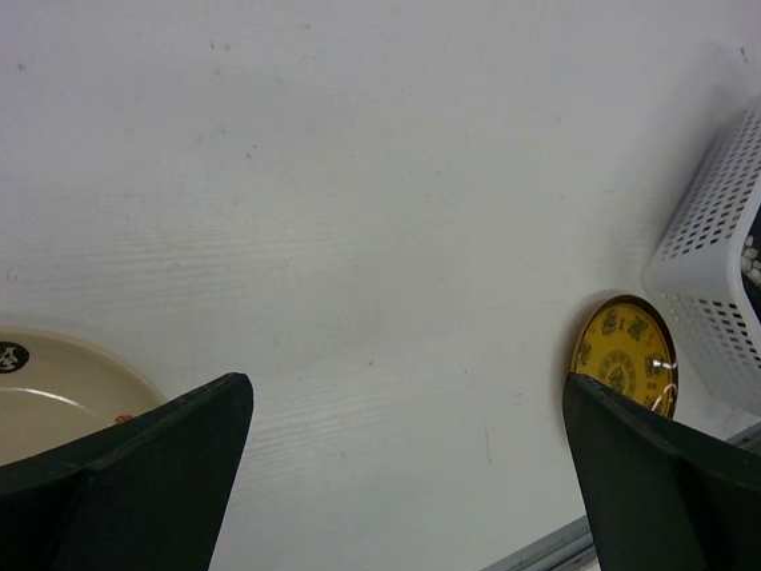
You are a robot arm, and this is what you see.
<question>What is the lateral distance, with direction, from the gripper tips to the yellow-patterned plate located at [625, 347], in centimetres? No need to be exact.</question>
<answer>right by 18</answer>
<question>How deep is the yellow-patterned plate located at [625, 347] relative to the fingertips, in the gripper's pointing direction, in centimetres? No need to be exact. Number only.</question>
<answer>20</answer>
